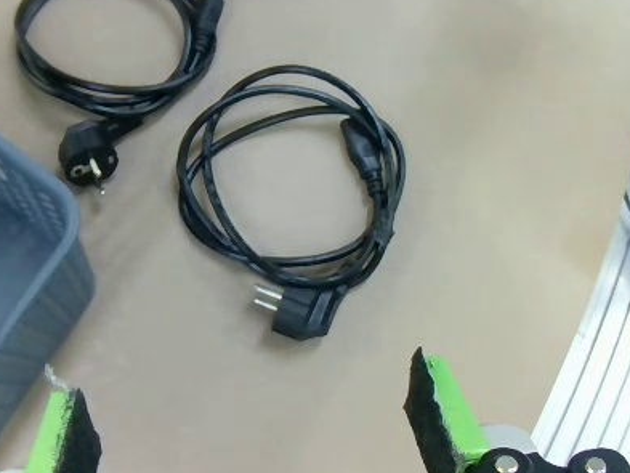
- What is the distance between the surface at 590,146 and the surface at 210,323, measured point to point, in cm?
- ~36 cm.
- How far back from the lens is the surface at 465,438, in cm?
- ~11 cm.
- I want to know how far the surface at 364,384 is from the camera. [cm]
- ~38 cm.
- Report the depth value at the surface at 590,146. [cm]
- ~48 cm.
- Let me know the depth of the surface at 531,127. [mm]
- ~466 mm.
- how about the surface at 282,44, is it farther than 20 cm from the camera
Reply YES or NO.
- YES.
